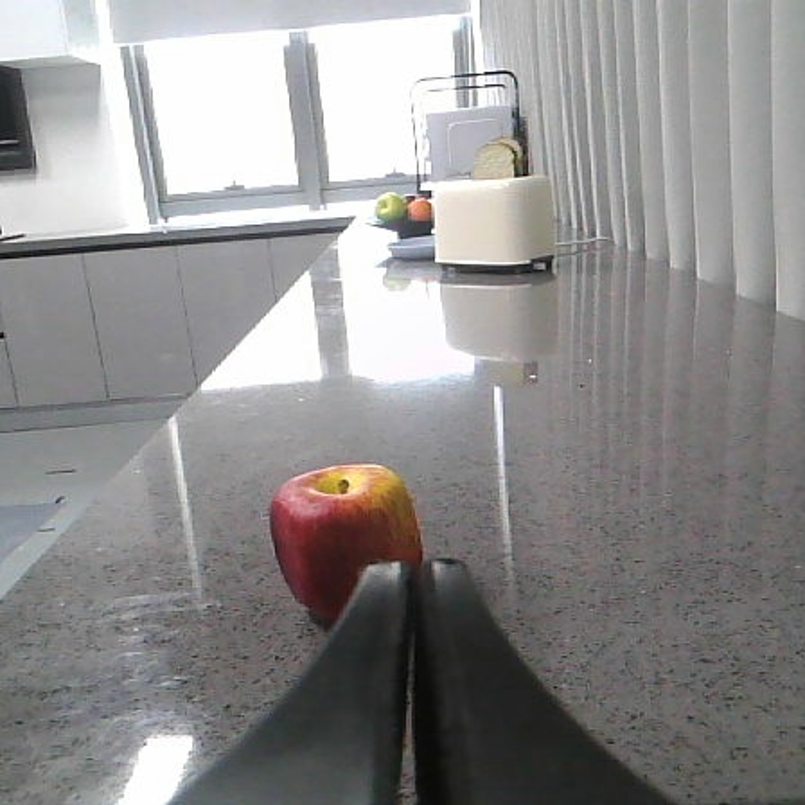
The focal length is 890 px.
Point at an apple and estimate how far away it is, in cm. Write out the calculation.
Position in the image: (335, 529)
Opposite edges: (281, 571), (407, 487)
Apparent span = √((407 - 281)² + (571 - 487)²) = 151 px
Actual span ≈ 7.1 cm
Depth = focal length · actual span / apparent span = 890 · 7.1 / 151 = 41.8 cm
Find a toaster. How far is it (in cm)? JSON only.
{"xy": [493, 225], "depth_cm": 163.6}
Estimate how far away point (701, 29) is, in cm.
120.1
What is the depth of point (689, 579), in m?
0.431
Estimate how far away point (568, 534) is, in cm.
48.6
